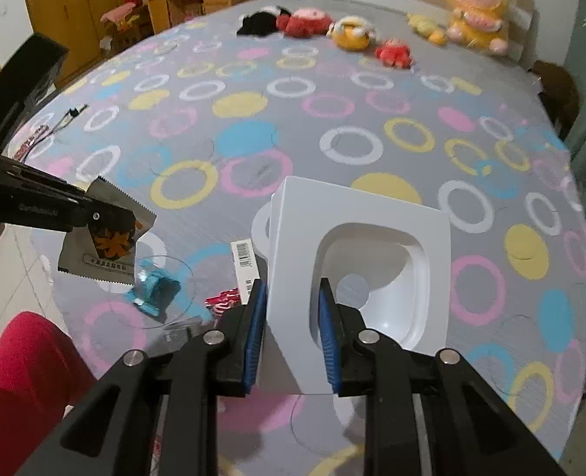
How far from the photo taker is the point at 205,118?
0.474 metres

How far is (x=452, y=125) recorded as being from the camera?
0.474 meters

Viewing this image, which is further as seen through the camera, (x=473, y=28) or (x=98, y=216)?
(x=473, y=28)

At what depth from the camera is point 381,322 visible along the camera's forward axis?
5.29 inches

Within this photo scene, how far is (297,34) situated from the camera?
738 millimetres

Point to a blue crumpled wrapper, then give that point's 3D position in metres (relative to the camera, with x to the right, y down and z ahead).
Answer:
[158,286], at (-0.161, 0.060, 0.288)

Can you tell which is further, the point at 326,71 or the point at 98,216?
the point at 326,71

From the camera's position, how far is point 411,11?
106.7 cm

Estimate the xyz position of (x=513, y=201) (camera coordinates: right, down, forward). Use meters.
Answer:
(0.401, -0.058, 0.361)

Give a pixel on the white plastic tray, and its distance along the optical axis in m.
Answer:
(361, 256), 0.129 m

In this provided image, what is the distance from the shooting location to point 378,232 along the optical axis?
0.393 feet

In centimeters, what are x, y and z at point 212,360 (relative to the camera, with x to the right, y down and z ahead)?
(-2.4, 3.6, 7.1)

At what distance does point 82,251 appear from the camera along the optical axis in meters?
0.156

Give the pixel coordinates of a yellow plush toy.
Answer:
[477,12]

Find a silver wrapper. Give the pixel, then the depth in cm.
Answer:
(104, 239), 17.3 cm

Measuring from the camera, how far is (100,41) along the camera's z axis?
190.1 cm

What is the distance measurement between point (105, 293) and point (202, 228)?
16.3 centimetres

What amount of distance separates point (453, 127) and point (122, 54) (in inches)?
52.71

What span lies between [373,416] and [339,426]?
0.225 m

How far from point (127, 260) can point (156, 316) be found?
0.108 meters
